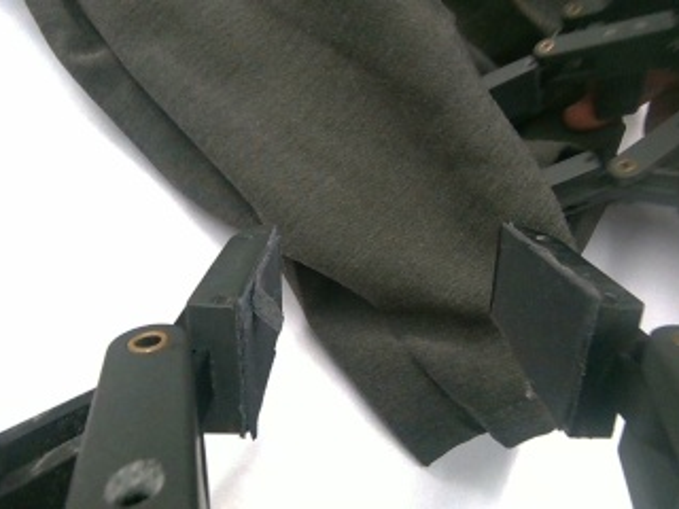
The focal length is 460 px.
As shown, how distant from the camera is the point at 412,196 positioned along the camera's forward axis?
0.546 ft

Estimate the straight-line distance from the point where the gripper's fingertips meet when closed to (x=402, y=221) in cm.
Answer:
5.8

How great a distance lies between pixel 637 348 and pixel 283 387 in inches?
4.26

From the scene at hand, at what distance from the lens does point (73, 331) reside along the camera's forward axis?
14.2cm

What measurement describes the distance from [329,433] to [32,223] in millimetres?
121

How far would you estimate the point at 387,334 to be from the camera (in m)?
0.17

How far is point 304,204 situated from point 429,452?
97 mm

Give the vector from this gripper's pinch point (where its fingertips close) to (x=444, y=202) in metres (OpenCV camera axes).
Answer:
(0.027, -0.020, 0.052)

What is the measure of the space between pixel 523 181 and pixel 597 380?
0.288 ft

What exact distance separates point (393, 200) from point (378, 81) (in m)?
0.04

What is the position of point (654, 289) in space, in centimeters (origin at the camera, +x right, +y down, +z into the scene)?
(15.8, 1.8, 22.8)

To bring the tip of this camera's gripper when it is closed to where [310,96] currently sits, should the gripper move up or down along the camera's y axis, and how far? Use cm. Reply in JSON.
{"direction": "up", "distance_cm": 6.1}

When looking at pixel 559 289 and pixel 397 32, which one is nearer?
pixel 559 289

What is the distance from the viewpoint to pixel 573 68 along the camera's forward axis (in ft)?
0.64

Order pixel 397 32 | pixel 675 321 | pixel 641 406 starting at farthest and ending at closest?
pixel 675 321
pixel 397 32
pixel 641 406

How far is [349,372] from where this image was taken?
0.16 meters

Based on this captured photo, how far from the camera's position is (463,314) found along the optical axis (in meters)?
0.16

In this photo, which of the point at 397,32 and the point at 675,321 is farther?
the point at 675,321

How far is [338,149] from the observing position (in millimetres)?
171

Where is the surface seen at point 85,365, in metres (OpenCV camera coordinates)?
(-0.077, 0.034, 0.139)

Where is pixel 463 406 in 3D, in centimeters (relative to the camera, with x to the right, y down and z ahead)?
(4.2, 5.1, 15.5)

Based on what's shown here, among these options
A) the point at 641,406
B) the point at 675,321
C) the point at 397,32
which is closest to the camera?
the point at 641,406

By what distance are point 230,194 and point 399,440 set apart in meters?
0.11

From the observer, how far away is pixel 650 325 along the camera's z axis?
217 mm

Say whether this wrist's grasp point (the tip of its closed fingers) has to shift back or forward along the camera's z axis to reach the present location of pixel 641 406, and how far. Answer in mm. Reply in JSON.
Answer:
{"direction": "back", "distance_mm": 42}

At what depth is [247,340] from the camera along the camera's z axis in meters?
0.07

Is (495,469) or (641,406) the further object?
(495,469)
